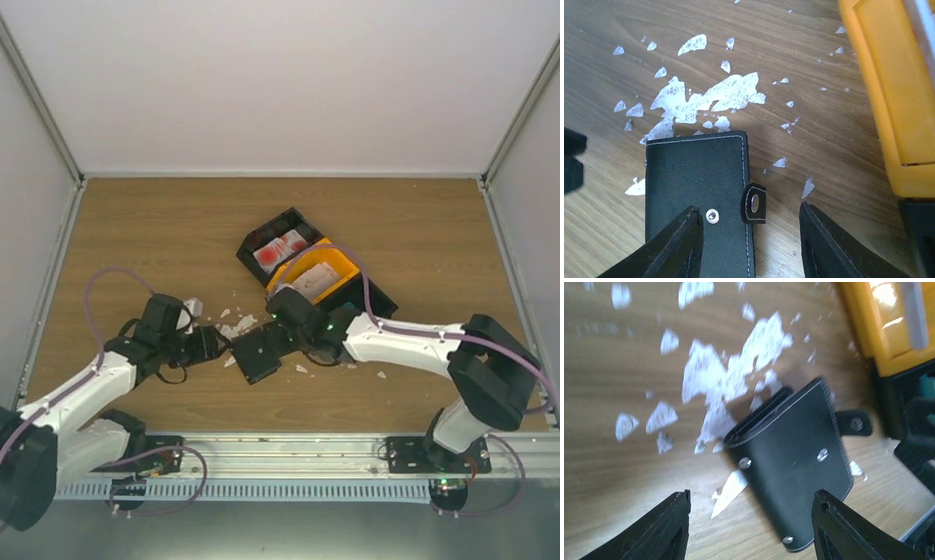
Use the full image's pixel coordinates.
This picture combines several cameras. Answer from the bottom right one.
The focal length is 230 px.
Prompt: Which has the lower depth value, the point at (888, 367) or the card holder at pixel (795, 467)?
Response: Going with the card holder at pixel (795, 467).

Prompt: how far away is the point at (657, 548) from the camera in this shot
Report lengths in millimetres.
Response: It's 68 mm away.

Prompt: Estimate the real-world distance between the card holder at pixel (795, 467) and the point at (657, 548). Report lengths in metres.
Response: About 0.100 m.

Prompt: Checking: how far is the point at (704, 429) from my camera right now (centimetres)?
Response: About 13.1 cm.

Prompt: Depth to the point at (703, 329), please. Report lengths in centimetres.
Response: Roughly 12.6 cm from the viewpoint.

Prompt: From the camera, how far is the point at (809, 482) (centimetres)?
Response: It's about 15.9 cm away.

